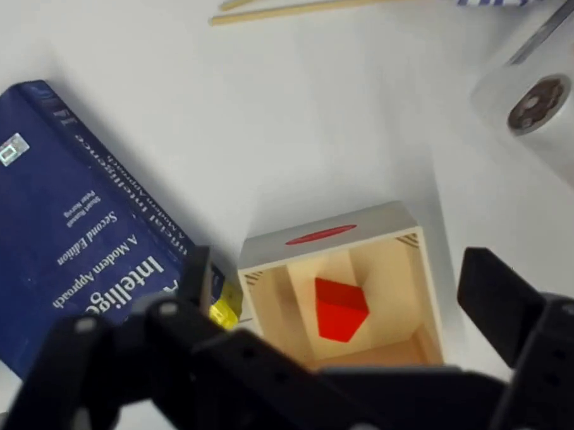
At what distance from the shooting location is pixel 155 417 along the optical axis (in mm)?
439

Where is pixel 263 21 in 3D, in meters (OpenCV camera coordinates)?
(-0.017, -0.142, 0.340)

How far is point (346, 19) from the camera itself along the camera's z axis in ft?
1.118

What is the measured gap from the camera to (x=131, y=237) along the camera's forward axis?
33.8cm

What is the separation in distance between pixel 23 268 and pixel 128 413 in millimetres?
185

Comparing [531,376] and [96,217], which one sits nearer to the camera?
[531,376]

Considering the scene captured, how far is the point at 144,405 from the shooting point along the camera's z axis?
1.428 ft

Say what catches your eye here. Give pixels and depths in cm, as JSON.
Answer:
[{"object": "red-orange block", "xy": [341, 308], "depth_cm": 38.0}]

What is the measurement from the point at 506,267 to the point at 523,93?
0.257 m

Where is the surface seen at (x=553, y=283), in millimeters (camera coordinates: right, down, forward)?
(220, 57, 406)

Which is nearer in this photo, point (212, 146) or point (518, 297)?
point (518, 297)

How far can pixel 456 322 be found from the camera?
16.44 inches

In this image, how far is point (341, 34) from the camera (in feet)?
1.128

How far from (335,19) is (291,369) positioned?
0.308 m

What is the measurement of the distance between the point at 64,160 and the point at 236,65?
0.146 meters

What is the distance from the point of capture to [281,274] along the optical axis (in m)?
0.398

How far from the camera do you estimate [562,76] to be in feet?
1.095
